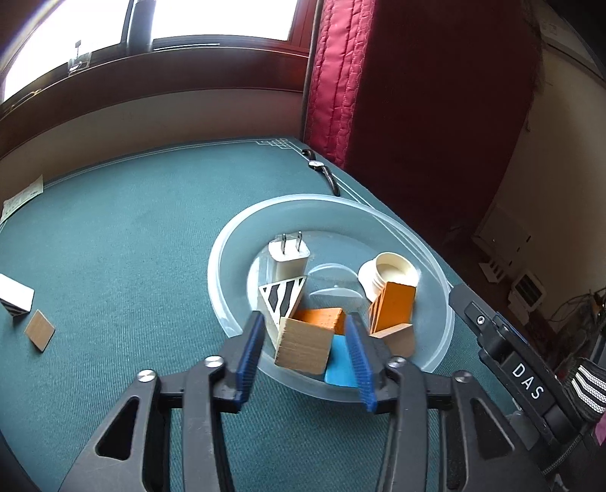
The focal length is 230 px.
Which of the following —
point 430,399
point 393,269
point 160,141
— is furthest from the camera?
point 160,141

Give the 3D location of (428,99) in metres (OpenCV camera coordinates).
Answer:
(0.285, -0.358, 0.385)

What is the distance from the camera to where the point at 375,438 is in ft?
0.41

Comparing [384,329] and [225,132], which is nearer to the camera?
[384,329]

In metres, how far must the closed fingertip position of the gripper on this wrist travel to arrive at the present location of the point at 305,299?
0.07

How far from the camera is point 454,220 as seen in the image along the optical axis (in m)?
0.88

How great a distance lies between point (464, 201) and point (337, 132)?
0.76 metres

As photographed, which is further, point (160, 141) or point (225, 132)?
point (225, 132)

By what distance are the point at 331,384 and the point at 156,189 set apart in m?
0.34

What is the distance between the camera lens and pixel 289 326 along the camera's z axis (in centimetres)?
12.0

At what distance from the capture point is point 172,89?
35.9 centimetres

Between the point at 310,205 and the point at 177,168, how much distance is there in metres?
0.25

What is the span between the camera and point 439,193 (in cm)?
65.4

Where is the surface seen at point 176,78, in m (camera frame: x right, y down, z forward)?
(-0.282, -0.396, 0.346)

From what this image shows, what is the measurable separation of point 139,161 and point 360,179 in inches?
17.92

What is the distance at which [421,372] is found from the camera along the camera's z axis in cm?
6.9

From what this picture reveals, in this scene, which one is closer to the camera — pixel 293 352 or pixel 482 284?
pixel 293 352

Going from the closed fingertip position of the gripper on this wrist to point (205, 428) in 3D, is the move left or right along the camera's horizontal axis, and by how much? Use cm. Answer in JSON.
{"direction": "left", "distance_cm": 2.6}

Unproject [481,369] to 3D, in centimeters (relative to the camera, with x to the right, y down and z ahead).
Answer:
(18.7, 11.8, 17.0)

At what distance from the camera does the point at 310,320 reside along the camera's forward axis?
0.559 ft

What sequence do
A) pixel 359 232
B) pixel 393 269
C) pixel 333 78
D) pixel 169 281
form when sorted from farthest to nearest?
pixel 333 78 → pixel 359 232 → pixel 393 269 → pixel 169 281

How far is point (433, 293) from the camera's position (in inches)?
8.23

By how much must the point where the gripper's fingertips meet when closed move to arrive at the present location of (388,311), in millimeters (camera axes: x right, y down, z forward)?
(69, 10, 48)

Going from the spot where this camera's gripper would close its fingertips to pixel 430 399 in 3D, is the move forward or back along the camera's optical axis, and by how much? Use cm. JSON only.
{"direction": "back", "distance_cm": 7.0}

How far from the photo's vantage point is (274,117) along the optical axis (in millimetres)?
529

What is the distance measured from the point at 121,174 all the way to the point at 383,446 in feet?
1.67

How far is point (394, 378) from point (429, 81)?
0.57 metres
